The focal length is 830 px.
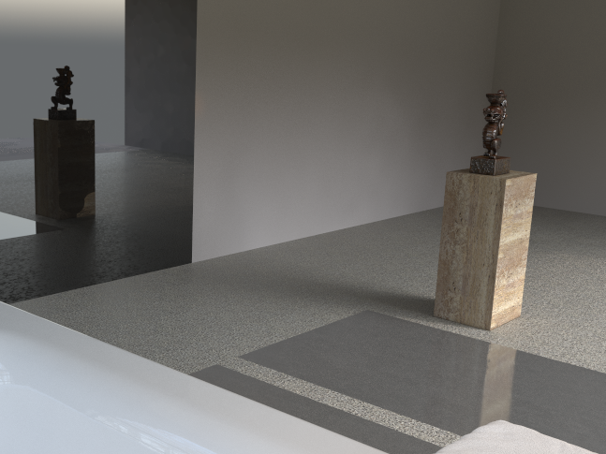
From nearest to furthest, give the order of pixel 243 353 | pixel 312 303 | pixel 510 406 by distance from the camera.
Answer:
1. pixel 510 406
2. pixel 243 353
3. pixel 312 303

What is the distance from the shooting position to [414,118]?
21.3 ft

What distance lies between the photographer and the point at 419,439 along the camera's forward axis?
2.70 m

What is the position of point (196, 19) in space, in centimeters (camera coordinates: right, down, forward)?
(-58, -113, 452)

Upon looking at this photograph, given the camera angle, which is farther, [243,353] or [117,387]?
[243,353]

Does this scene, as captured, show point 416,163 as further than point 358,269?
Yes

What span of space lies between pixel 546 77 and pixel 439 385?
15.2ft

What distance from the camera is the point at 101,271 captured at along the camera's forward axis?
4261 millimetres

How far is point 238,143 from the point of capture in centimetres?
495

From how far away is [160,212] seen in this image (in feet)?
14.9

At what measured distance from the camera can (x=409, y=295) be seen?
4.37m

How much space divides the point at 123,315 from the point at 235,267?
109 centimetres

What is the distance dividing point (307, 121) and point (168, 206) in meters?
1.30

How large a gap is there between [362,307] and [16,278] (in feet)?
5.50

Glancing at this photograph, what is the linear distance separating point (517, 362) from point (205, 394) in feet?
6.81

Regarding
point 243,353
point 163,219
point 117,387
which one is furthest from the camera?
point 163,219

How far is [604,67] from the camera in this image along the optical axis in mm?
6862

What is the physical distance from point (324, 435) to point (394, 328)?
230cm

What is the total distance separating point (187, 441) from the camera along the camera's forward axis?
1563 millimetres

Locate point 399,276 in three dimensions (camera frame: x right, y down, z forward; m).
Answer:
(0.54, 0.28, 4.73)

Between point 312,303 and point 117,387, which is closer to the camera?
point 117,387

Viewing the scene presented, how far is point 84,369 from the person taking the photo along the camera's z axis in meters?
1.81

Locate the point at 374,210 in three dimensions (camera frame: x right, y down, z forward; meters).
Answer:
(0.53, -0.12, 6.27)
